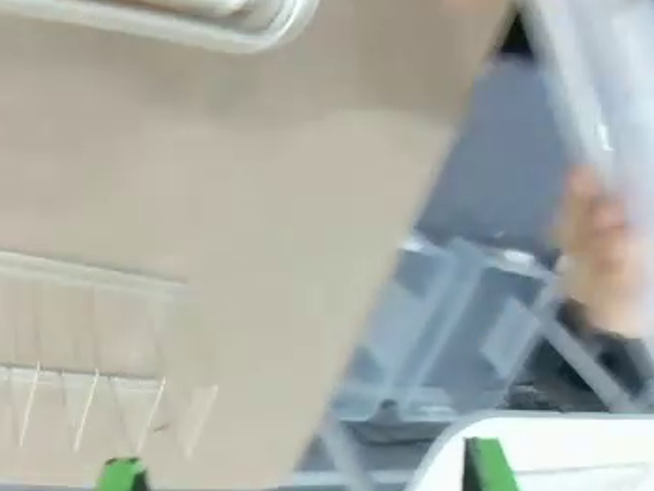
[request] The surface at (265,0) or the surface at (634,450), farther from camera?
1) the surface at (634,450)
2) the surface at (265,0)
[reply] 1
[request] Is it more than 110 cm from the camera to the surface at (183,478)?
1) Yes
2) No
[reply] 2
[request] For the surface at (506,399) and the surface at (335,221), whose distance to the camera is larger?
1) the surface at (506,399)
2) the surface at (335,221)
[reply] 1
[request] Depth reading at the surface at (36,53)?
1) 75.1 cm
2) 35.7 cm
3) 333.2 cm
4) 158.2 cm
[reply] 2
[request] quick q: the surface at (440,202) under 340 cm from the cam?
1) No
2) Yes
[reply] 2
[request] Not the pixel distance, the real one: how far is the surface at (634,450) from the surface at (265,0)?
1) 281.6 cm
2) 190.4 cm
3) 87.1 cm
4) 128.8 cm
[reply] 3
